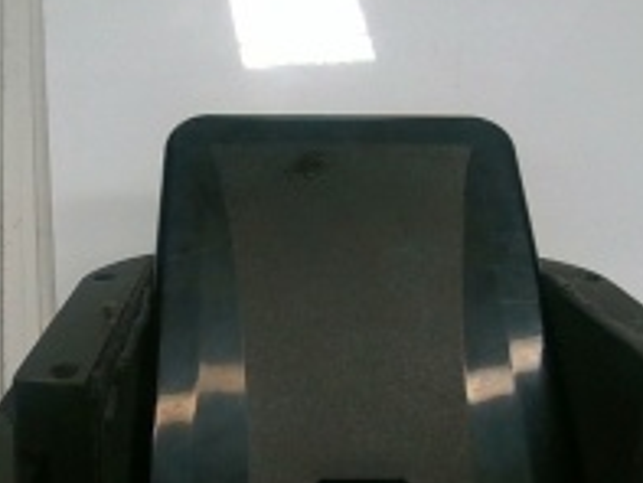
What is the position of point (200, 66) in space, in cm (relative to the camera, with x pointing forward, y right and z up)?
(19.1, -3.3, 4.6)

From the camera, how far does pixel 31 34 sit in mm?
187

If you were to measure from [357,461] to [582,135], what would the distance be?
0.463 feet

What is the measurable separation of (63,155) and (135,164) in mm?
18

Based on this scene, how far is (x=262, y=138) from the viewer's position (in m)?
0.096

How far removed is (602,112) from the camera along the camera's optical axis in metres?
0.195

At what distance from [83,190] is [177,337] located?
0.309 ft

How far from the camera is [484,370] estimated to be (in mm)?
81

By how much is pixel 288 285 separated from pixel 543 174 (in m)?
0.114

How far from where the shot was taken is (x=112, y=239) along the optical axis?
154 millimetres

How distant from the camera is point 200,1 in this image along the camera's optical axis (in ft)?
0.677

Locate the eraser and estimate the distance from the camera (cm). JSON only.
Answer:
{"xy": [341, 334], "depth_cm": 8.1}

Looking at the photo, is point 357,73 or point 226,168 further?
point 357,73

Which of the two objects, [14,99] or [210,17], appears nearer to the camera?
[14,99]

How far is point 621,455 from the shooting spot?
0.072 meters

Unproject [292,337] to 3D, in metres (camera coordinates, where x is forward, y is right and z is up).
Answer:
(0.080, -0.004, -0.011)

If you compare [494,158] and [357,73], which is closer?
[494,158]

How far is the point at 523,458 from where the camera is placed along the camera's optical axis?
0.247 feet
